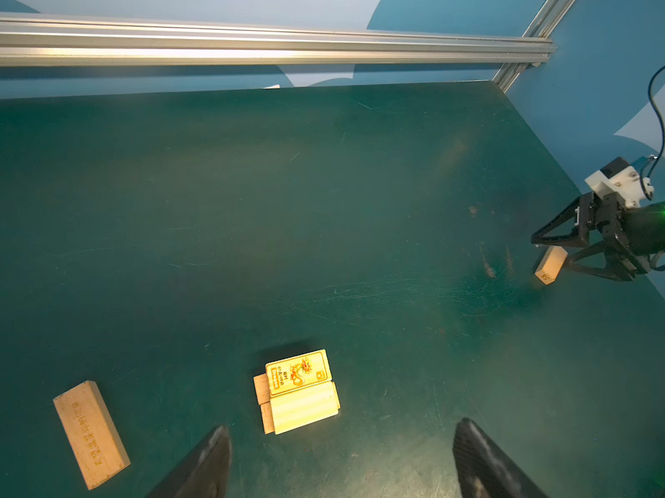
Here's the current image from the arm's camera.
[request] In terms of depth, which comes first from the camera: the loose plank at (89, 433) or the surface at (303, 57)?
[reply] loose plank at (89, 433)
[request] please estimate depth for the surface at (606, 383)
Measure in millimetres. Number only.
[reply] 373
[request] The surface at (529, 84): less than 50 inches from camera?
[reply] Yes
